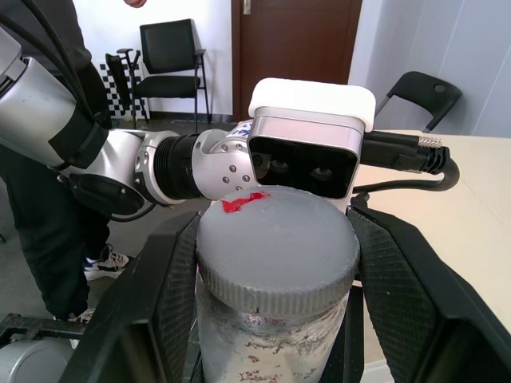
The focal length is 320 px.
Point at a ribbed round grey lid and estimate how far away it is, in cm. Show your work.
Location: (277, 247)
Opposite edges: (198, 251), (358, 251)
Apparent span = 358 − 198 = 160 px
Actual span ≈ 4.4 cm
Distance = focal length × actual span ÷ apparent span = 320 × 4.4 ÷ 160 = 8.8 cm
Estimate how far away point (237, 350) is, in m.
0.091
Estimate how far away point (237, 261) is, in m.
0.082
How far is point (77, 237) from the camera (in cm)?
89.8
